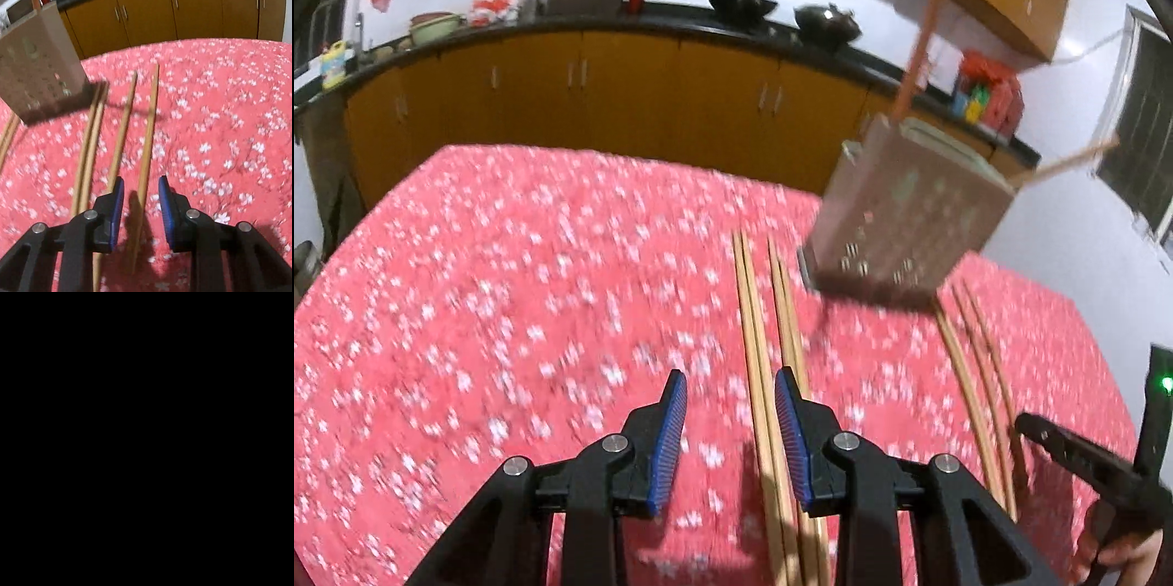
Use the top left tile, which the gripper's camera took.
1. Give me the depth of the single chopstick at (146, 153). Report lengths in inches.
6.5
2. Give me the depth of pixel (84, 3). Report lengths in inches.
33.4
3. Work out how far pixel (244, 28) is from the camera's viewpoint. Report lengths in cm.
108.1
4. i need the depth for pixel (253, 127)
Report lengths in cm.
15.8
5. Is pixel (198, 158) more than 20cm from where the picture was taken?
No.
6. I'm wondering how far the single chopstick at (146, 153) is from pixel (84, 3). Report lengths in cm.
128.7
